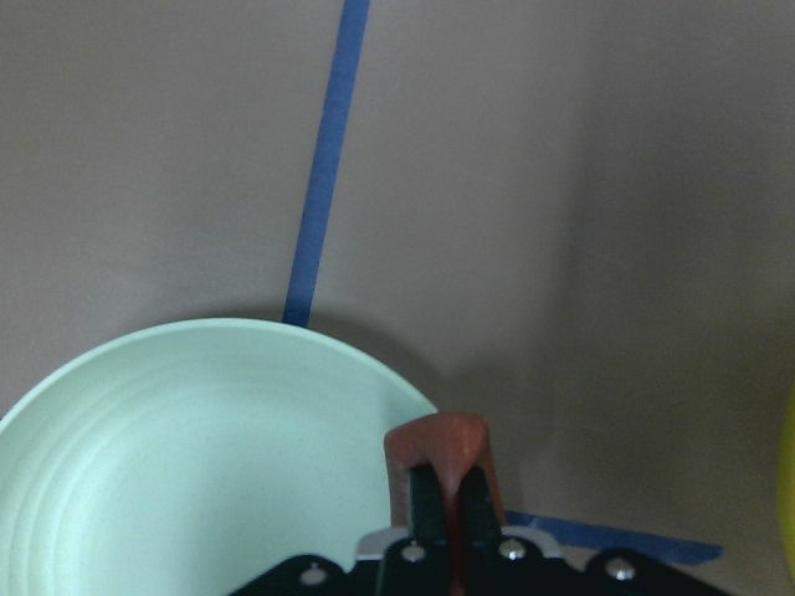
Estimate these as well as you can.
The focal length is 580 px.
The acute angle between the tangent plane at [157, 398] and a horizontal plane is 28 degrees.
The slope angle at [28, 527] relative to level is 23 degrees.
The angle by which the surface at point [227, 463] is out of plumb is 89 degrees.
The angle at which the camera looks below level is 87 degrees.
